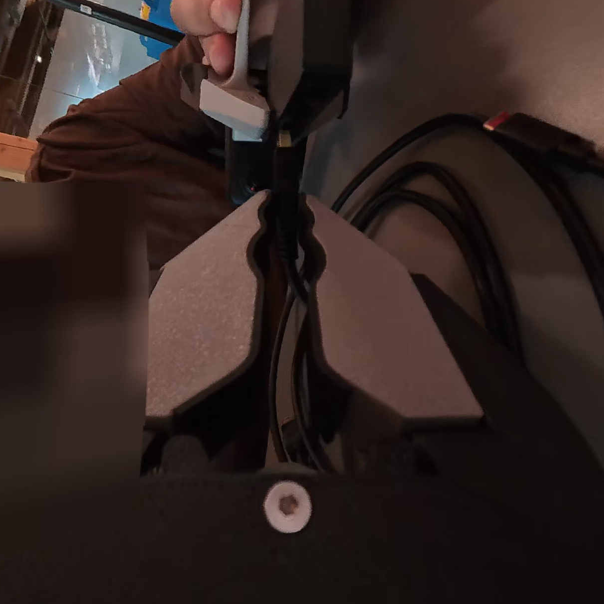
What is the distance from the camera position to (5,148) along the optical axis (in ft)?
5.91

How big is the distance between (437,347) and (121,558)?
0.06 meters

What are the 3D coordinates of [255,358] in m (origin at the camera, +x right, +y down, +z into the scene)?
(-0.009, 0.009, 0.077)

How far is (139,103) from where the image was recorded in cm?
44.9

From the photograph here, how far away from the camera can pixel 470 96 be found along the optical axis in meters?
0.15

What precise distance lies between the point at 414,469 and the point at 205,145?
1.642 ft

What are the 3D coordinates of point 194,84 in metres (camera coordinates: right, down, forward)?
(-0.052, -0.105, 0.174)

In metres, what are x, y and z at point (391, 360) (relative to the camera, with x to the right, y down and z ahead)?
(0.016, 0.009, 0.077)

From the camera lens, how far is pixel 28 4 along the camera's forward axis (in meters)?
3.29

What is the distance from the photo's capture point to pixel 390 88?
0.20m

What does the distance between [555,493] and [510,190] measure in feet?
0.32

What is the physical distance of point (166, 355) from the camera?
0.08m

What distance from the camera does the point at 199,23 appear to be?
0.15 metres

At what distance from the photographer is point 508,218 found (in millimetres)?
129

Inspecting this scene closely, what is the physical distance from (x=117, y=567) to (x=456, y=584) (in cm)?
3.7

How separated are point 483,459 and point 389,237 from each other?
135mm

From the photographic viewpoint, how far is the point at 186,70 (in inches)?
7.25
